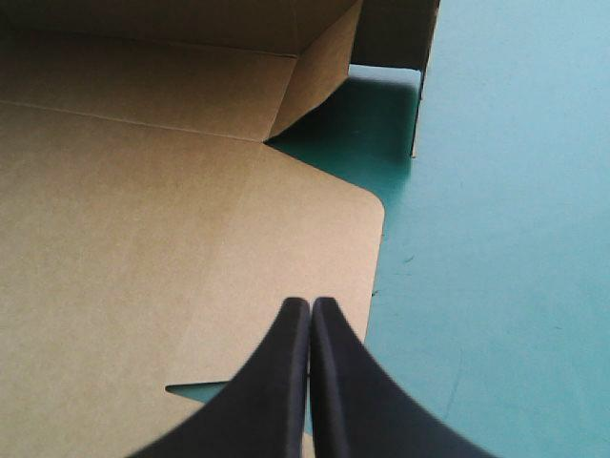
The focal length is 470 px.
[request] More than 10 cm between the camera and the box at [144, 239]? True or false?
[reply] true
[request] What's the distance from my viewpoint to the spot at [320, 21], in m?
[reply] approximately 0.352 m
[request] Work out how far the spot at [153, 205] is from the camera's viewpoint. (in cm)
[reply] approximately 31.2 cm
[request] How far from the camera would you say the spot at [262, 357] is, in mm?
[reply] approximately 88 mm
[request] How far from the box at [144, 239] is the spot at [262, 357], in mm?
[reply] approximately 228 mm
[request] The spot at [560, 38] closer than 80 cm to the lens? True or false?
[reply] true
